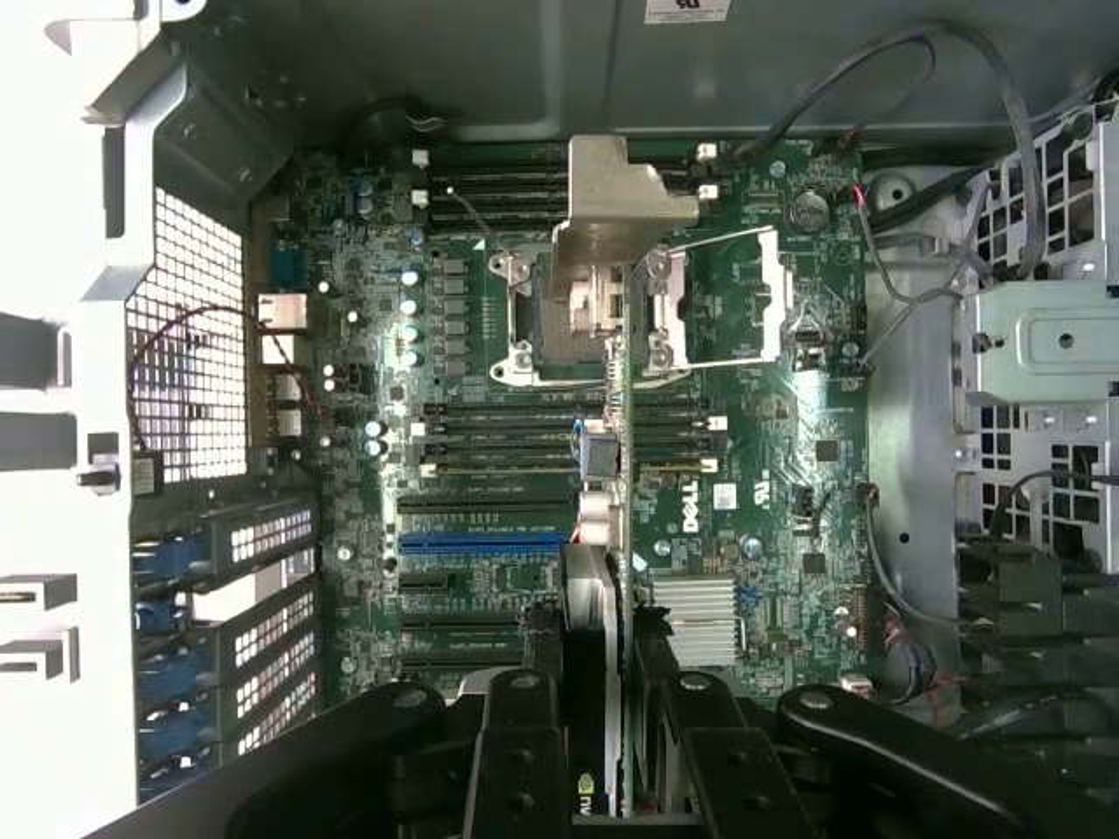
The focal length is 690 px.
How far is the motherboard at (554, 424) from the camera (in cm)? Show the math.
True size: about 28.7 cm
Endpoints: (311, 428), (865, 419)
Size in pixels = sqrt((865 - 311)^2 + (428 - 419)^2) = 554 px
Depth = focal length * true size / size in pixels = 690 * 28.7 / 554 = 35.7 cm
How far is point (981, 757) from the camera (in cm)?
8.6
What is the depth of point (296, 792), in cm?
8.1
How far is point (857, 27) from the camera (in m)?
0.260
